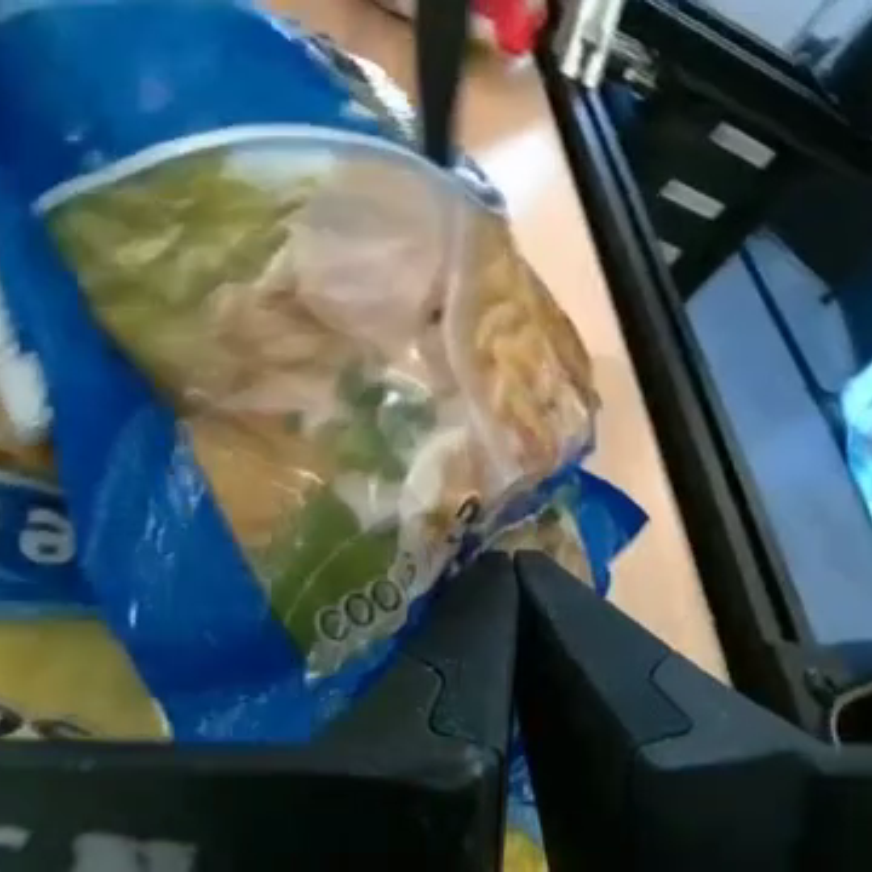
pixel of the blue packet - (308,364)
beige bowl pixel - No beige bowl in this image
